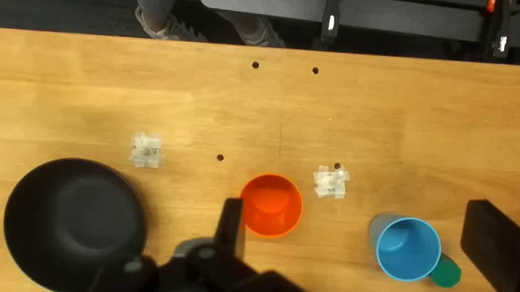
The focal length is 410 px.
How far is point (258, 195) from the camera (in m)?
0.560
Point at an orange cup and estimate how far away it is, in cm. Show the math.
Pixel: (275, 207)
Endpoints: (267, 173), (277, 236)
Size in the image = √((277 - 267)² + (236 - 173)²) = 64 px
Real size ≈ 8.6 cm
Depth = focal length · real size / size in the image = 410 · 8.6 / 64 = 55.1 cm
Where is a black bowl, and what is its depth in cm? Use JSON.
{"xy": [73, 224], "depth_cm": 55.6}
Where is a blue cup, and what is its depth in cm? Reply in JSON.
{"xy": [409, 250], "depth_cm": 54.8}
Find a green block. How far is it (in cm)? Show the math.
Pixel: (446, 273)
Endpoints: (439, 286), (454, 261)
Size in the image = √((454 - 439)² + (286 - 261)²) = 29 px
Real size ≈ 3.8 cm
Depth = focal length · real size / size in the image = 410 · 3.8 / 29 = 53.7 cm
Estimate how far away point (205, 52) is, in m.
0.540
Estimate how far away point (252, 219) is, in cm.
55.4
